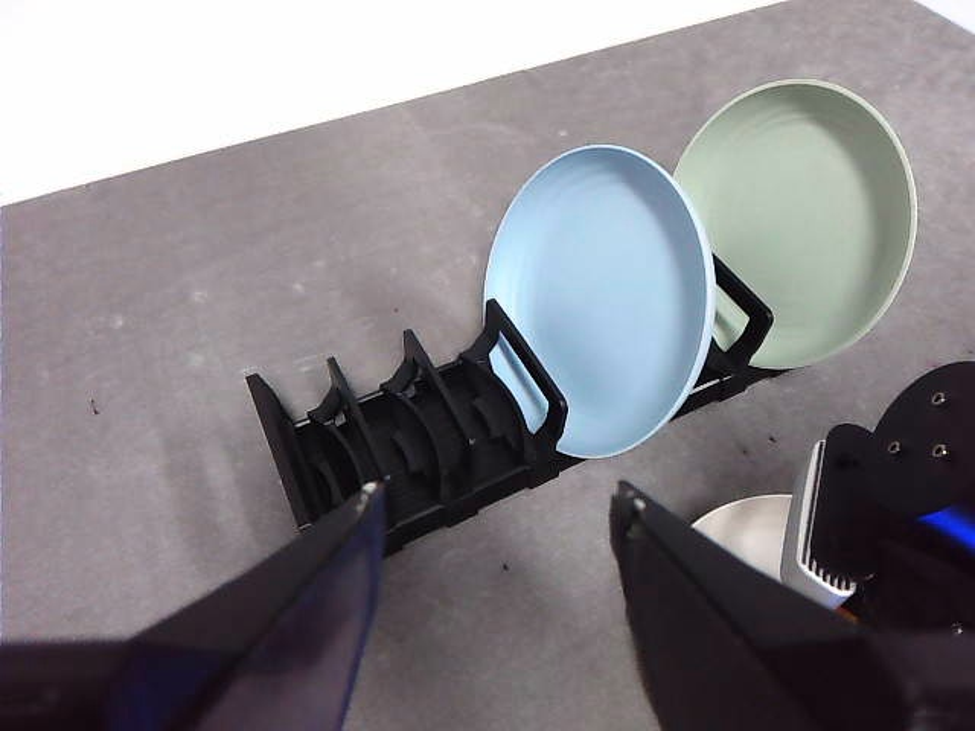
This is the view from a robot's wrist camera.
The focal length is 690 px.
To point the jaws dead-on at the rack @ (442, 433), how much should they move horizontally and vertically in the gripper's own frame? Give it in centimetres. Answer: You'd move 4.0 cm left and 14.2 cm down.
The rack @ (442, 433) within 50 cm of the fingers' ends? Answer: yes
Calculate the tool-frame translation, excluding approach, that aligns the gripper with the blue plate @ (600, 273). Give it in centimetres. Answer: Go 6.9 cm right and 3.3 cm down.
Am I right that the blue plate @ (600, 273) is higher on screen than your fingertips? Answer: Yes.
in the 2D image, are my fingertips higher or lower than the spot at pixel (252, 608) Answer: The fingertips are higher in the 2D image.
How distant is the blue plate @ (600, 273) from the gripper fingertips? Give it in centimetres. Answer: About 35.4 cm straight-line.
